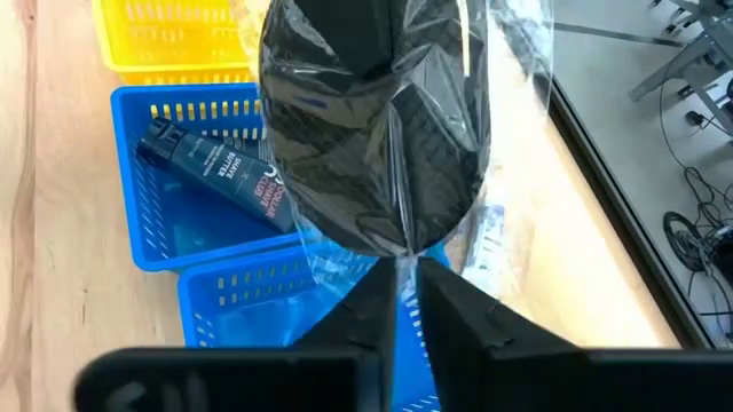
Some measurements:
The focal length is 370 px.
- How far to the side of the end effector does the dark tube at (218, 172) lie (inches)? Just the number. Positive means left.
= +3.8
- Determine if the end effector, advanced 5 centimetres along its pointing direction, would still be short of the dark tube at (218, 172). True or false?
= true
